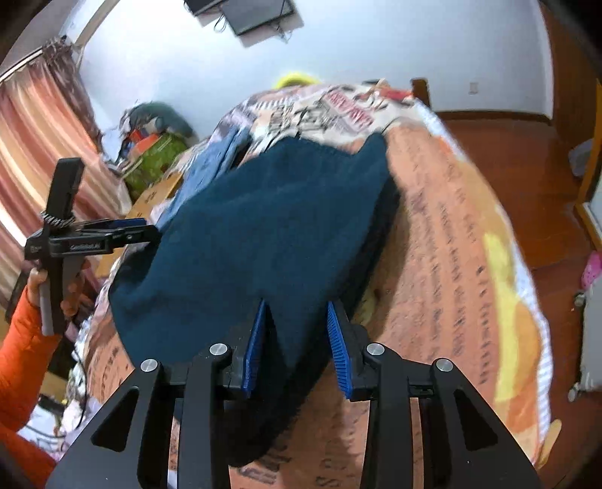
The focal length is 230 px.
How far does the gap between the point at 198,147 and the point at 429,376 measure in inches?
51.39

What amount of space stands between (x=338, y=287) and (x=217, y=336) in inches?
3.34

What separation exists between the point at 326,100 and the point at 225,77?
1.183 m

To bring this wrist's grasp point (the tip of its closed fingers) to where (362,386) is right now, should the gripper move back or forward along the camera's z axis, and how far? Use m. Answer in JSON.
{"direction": "back", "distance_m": 0.066}

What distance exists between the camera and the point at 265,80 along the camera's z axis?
4.094ft

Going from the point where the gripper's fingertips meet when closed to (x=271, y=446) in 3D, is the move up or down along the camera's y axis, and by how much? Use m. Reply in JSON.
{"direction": "down", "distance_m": 0.097}

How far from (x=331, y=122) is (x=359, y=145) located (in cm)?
14.7

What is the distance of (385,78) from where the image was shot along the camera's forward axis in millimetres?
1103

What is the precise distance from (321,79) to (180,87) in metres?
1.044

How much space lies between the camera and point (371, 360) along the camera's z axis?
2.84 inches

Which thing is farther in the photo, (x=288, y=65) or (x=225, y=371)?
(x=288, y=65)

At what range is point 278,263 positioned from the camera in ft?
0.501

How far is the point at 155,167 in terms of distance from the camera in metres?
1.406

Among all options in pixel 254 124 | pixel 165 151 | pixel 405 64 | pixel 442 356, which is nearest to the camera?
pixel 442 356

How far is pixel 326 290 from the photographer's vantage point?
12.9 cm

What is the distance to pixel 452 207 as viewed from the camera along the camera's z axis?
0.226m

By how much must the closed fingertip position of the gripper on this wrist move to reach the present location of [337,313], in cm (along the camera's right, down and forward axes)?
(1.9, -0.6, -2.4)

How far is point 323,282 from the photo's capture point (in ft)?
0.435

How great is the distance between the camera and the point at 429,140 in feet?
0.981

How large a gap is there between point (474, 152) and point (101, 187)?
8.523 ft

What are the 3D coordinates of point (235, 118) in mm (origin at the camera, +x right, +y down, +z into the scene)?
(-206, -460, 703)

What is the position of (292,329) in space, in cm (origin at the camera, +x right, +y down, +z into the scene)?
(-0.1, 4.3, 11.9)

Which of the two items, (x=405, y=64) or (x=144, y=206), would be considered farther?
(x=405, y=64)

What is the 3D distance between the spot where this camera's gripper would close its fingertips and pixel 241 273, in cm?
5.3

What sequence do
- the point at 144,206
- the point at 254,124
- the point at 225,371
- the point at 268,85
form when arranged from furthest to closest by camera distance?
the point at 268,85, the point at 144,206, the point at 254,124, the point at 225,371

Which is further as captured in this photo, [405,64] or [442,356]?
[405,64]

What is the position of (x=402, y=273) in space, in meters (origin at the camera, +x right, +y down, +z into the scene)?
(0.100, 0.022, 0.198)
